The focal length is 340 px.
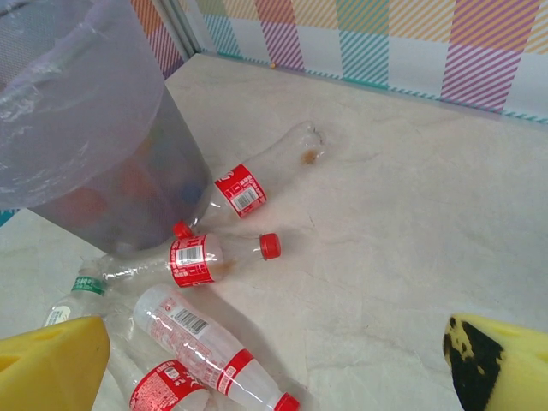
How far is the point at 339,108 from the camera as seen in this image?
0.56 metres

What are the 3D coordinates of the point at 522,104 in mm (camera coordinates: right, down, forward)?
(344, -140, 454)

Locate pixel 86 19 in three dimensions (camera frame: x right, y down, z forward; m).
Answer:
(-0.157, -0.160, 0.284)

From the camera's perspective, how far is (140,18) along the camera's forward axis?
73.1 cm

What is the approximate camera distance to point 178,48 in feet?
2.71

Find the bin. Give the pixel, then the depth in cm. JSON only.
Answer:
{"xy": [94, 128], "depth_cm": 30.5}

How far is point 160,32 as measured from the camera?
0.78m

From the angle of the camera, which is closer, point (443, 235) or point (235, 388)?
point (235, 388)

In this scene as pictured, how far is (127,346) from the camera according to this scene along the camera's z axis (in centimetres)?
41.7

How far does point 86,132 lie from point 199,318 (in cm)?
21.5

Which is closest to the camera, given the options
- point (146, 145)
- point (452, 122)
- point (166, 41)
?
point (146, 145)

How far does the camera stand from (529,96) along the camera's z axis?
441 mm

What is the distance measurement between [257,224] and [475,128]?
0.33m

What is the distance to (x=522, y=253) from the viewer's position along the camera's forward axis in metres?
0.35

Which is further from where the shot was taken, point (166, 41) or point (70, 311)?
point (166, 41)

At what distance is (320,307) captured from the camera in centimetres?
37.9

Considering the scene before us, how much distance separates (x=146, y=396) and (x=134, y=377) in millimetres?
89

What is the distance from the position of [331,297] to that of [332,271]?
0.106 ft
